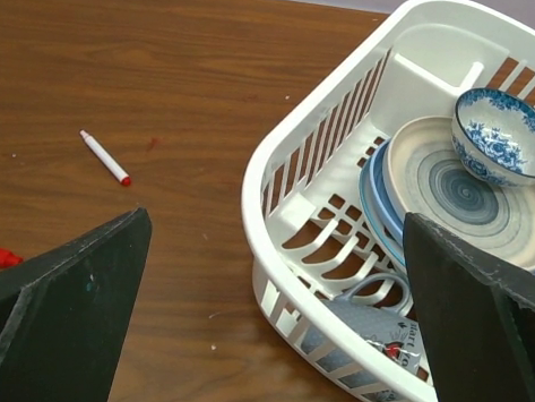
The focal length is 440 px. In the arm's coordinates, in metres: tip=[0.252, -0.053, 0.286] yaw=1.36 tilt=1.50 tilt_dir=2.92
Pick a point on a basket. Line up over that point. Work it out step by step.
Basket: pixel (441, 45)
Where the gripper would land: (224, 382)
Error right in the image ≈ 0.208 m
Error up in the image ≈ 0.333 m
Image right, in the arm's axes = (cos(yaw), sin(yaw)) = (cos(1.36), sin(1.36)) = (0.209, 0.978)
Image up, in the arm's axes = (-sin(yaw), cos(yaw)) = (-0.978, 0.209)
Move = error right × image right + error up × image up = 0.208 × (0.209, 0.978) + 0.333 × (-0.978, 0.209) = (-0.282, 0.273) m
New position = tip + move = (0.252, -0.053) + (-0.282, 0.273) = (-0.030, 0.220) m
Distance to move = √((-0.282)² + 0.273²) = 0.392 m
Lined up before moving (within 0.02 m)? 0.392 ≥ 0.02, so no
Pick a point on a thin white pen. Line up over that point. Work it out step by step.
Thin white pen: pixel (92, 143)
Where the gripper would land: (224, 382)
Error right in the image ≈ -0.160 m
Error up in the image ≈ 0.218 m
Image right, in the arm's axes = (cos(yaw), sin(yaw)) = (cos(1.36), sin(1.36)) = (0.209, 0.978)
Image up, in the arm's axes = (-sin(yaw), cos(yaw)) = (-0.978, 0.209)
Move = error right × image right + error up × image up = -0.160 × (0.209, 0.978) + 0.218 × (-0.978, 0.209) = (-0.247, -0.111) m
New position = tip + move = (0.252, -0.053) + (-0.247, -0.111) = (0.005, -0.164) m
Distance to move = √((-0.247)² + (-0.111)²) = 0.271 m
Lined up before moving (within 0.02 m)? 0.271 ≥ 0.02, so no
